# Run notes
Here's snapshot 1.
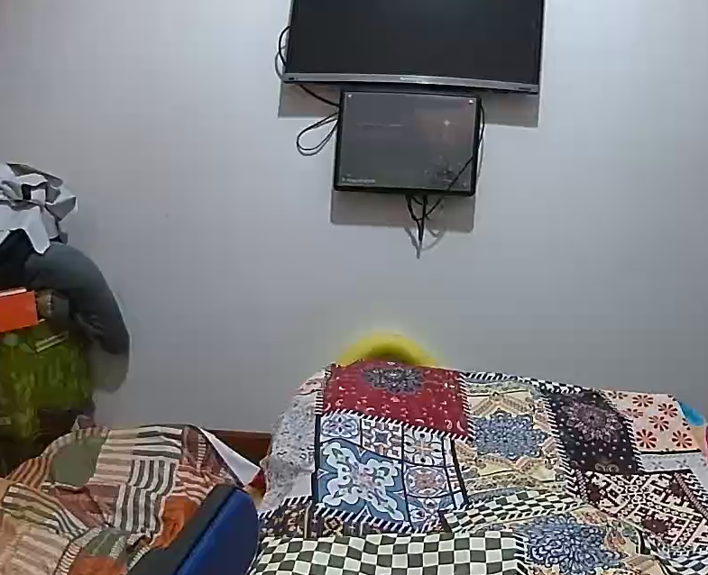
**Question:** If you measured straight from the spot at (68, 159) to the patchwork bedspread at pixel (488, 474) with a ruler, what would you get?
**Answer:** It's about 166 cm.

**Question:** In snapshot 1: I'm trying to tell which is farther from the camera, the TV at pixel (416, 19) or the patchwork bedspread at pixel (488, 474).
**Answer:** Looks like the TV.

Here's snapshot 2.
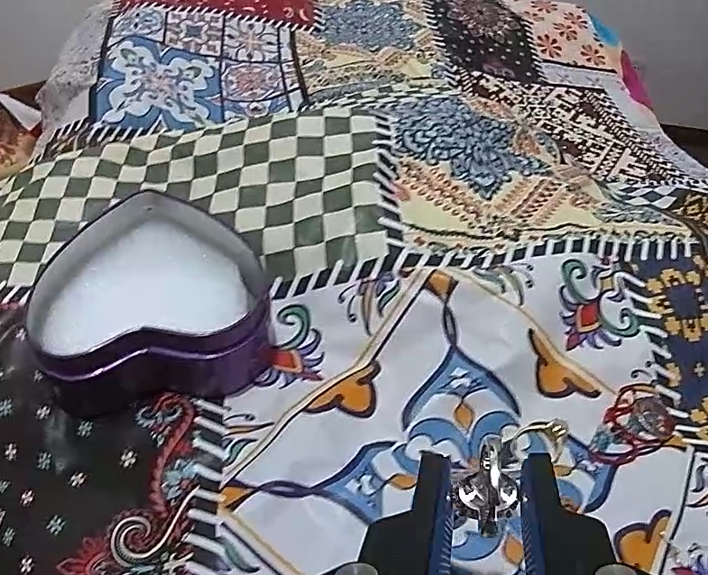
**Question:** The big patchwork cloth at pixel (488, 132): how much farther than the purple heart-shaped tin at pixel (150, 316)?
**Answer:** 15 cm more distance.

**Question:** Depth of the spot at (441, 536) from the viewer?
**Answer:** About 9 cm.

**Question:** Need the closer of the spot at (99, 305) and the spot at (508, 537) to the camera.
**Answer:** The spot at (508, 537) sits closer.

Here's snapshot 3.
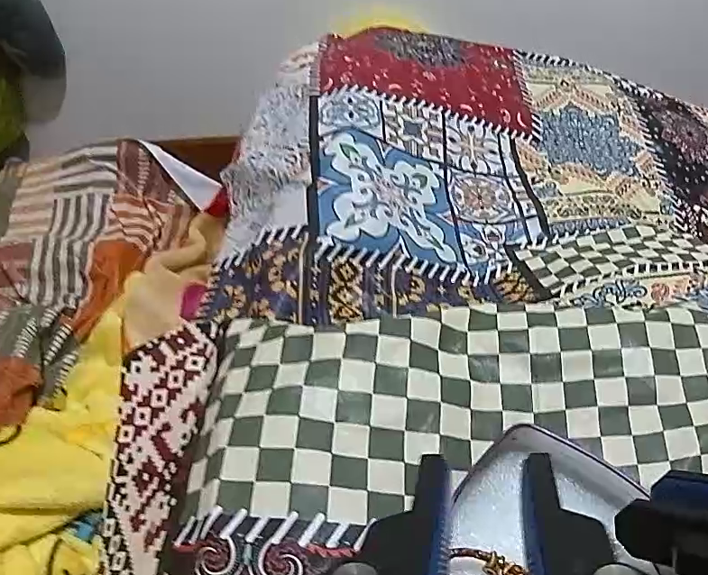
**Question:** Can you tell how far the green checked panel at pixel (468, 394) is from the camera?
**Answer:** That's 24 cm.

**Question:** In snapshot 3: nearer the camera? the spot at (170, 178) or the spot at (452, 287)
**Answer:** It's the spot at (452, 287).

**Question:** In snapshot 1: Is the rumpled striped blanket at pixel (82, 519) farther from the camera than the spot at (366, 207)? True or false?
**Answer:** false

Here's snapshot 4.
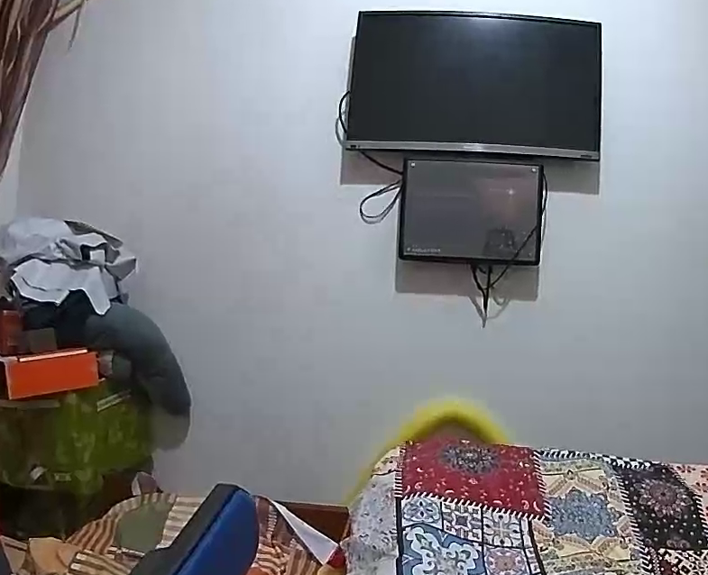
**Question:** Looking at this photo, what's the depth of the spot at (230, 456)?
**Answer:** About 176 cm.

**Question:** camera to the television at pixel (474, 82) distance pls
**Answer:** Roughly 149 cm from the viewpoint.

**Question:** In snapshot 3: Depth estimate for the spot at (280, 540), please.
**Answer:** About 19 cm from the camera.

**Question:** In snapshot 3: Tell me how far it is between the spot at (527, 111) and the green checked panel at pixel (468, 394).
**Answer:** Close to 45 cm.

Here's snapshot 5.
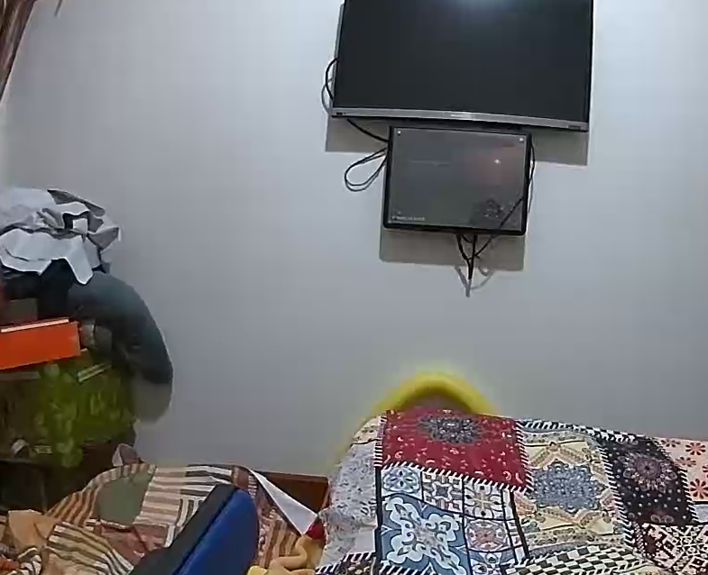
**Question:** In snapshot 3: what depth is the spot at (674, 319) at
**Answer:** Its depth is about 24 cm.

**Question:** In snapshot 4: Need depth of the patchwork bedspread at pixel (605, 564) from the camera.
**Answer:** Its depth is about 66 cm.

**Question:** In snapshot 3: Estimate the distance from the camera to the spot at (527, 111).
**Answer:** It's roughly 58 cm from the lens.

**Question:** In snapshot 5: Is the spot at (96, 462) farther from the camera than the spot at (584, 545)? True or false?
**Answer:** true

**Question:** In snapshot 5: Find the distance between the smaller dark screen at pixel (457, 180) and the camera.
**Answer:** 148 cm or so.

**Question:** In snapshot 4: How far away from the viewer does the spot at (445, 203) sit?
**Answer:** That's 151 cm.

